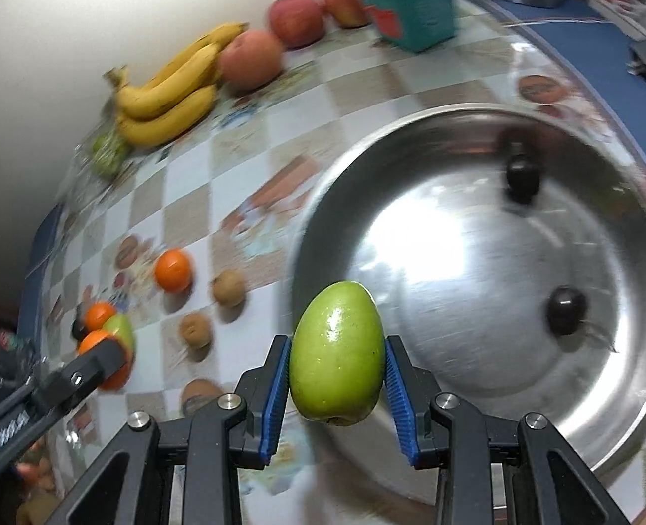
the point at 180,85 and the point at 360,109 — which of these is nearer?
the point at 360,109

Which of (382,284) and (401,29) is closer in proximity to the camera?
(382,284)

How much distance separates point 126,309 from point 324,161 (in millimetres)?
244

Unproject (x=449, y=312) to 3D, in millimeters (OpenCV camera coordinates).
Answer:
(71, 28, 161)

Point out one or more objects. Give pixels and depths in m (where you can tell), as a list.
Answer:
- steel bowl [643, 371]
- green mango [337, 352]: 0.098 m

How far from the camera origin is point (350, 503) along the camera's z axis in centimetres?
14.0

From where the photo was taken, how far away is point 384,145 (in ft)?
0.589

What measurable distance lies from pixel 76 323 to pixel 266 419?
1.146 feet

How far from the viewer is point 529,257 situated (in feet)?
0.497

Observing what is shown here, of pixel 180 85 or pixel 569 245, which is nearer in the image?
pixel 569 245

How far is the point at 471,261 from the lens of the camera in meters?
0.165

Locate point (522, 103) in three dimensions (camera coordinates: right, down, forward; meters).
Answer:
(0.158, -0.128, 0.181)

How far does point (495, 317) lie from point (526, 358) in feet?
0.100

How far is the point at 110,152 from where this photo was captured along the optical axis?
346mm

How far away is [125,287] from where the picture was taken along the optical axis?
27.8 cm

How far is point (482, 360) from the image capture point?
0.475 ft

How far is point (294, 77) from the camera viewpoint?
285 mm

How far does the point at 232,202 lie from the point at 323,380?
0.197m
